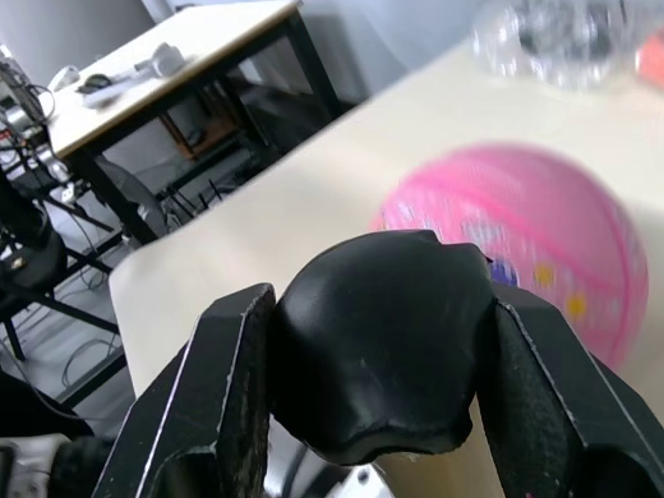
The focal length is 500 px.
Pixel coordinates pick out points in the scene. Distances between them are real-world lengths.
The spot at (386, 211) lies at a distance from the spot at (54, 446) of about 25.4 cm.
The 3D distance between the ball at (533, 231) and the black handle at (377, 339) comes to 20.0 cm.
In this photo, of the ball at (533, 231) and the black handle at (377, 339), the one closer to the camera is the black handle.
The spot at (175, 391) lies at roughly 6.4 cm from the camera.
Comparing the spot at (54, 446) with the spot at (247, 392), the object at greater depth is the spot at (54, 446).
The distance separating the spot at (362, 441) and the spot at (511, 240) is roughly 20.4 cm.
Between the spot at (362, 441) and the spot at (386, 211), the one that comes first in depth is the spot at (362, 441).
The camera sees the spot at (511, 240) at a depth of 25.4 cm.
